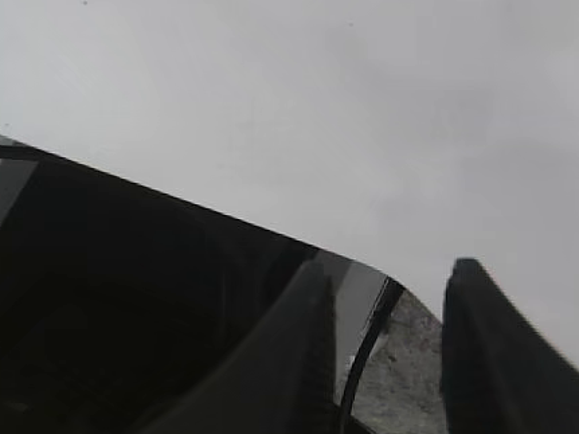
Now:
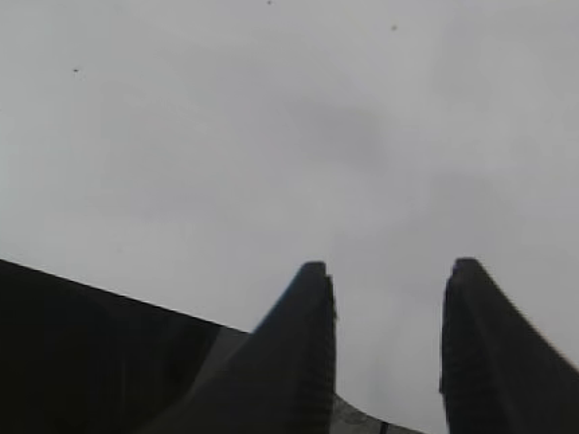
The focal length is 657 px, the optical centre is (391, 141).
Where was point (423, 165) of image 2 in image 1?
[570, 75]
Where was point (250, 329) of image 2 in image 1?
[356, 257]
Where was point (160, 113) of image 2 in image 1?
[261, 7]
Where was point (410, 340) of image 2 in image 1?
[537, 280]
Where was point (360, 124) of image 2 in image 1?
[495, 21]
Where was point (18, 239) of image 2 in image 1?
[113, 148]
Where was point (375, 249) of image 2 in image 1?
[503, 174]
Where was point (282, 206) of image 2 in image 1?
[397, 120]
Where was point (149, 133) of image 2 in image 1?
[249, 31]
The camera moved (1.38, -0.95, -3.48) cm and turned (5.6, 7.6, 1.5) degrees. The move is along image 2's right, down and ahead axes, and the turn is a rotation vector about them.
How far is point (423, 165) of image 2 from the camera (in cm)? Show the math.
Same point in image 1: (570, 75)
Lens distortion: small
Corrected for the turn = (570, 75) rotated by (-5.6, -7.6, -1.5) degrees = (478, 137)
Parallax in x = 478 - 423 = 55 px
Pixels from centre = 478 - 391 = 87 px
Depth = (focal length * move right - pixels from centre * move ahead) / parallax = (657 * 1.38 - 87 * (-3.48)) / 55 = (906.66 - (-302.76)) / 55 = 1209.42 / 55 = 22.0 cm
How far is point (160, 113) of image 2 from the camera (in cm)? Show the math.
Same point in image 1: (261, 7)
Lens distortion: small
Corrected for the turn = (261, 7) rotated by (-5.6, -7.6, -1.5) degrees = (167, 74)
Parallax in y = 74 - 113 = -39 px
Pixels from centre = 74 - 141 = -67 px
Depth = (focal length * move down - pixels from centre * move ahead) / parallax = (657 * (-0.95) - (-67) * (-3.48)) / (-39) = (-624.15 - 233.16) / (-39) = -857.31 / (-39) = 22.0 cm
